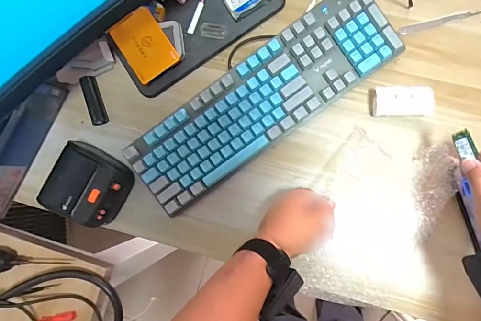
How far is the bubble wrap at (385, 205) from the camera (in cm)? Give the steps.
Edges: (365, 130), (323, 299)
True size ~ 25.5 cm
Size in the image = sqrt((365 - 323)**2 + (299 - 130)**2) = 174 px
Focal length ~ 340 px
Depth = focal length * true size / size in the image = 340 * 25.5 / 174 = 49.8 cm
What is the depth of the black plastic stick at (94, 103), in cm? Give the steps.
Edges: (86, 75), (101, 125)
True size ~ 8.4 cm
Size in the image = sqrt((101 - 86)**2 + (125 - 75)**2) = 52 px
Depth = focal length * true size / size in the image = 340 * 8.4 / 52 = 54.9 cm
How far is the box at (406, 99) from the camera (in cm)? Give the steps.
Edges: (371, 102), (434, 100)
True size ~ 9.3 cm
Size in the image = sqrt((434 - 371)**2 + (102 - 100)**2) = 63 px
Depth = focal length * true size / size in the image = 340 * 9.3 / 63 = 50.2 cm
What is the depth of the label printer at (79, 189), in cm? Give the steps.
Edges: (52, 168), (122, 207)
True size ~ 12.3 cm
Size in the image = sqrt((122 - 52)**2 + (207 - 168)**2) = 80 px
Depth = focal length * true size / size in the image = 340 * 12.3 / 80 = 52.3 cm
